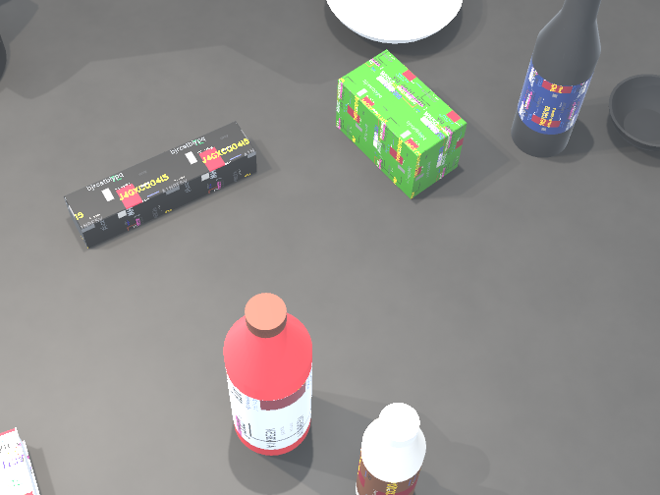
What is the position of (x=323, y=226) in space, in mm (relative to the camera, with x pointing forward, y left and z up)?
(1031, 6, 21)

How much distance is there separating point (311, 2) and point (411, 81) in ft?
0.702

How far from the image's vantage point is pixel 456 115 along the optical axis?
1011mm

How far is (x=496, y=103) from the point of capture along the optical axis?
111.5 centimetres

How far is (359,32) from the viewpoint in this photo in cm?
111.3

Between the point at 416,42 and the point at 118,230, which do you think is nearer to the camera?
the point at 118,230

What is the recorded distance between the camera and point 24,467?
86.6 cm

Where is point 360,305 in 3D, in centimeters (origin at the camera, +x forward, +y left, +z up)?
(98.7, -2.9, -5.5)

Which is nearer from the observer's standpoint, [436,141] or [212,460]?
[212,460]

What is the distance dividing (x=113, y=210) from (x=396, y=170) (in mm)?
279

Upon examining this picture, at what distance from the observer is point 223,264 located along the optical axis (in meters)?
1.006

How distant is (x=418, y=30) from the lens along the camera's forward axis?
1156mm

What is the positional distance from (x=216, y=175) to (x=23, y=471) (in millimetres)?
337

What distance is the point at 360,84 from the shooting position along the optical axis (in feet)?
3.371

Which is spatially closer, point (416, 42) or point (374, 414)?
point (374, 414)

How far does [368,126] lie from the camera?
103.3cm

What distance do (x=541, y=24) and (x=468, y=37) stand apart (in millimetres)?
86
